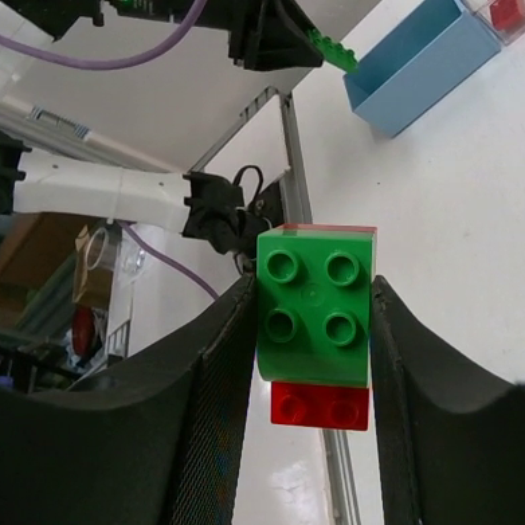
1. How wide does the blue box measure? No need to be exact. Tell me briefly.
The span of the blue box from edge to edge is 0.10 m.
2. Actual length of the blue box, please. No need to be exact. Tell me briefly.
Tip to tip, the blue box measures about 0.16 m.
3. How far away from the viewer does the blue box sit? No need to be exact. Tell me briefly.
Seen from the camera, the blue box lies at a depth of 0.56 m.
